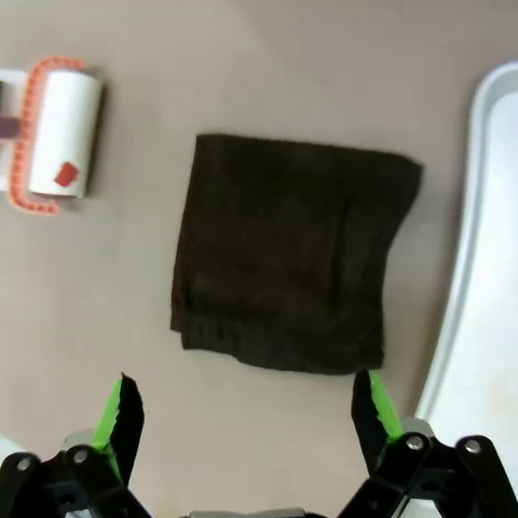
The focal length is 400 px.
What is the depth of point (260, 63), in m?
0.273
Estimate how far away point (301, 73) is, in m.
0.264
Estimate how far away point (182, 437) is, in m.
0.331
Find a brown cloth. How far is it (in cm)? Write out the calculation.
Position in the image: (289, 227)
Edge pixels: (273, 368), (310, 144)
Span in pixels = √((310 − 273)² + (368 − 144)²) = 227 px
Real span ≈ 16.4 cm
Distance from the camera = focal length × real span ÷ span in pixels = 400 × 16.4 ÷ 227 = 28.9 cm
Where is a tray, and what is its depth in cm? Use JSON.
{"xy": [501, 383], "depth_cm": 23.1}
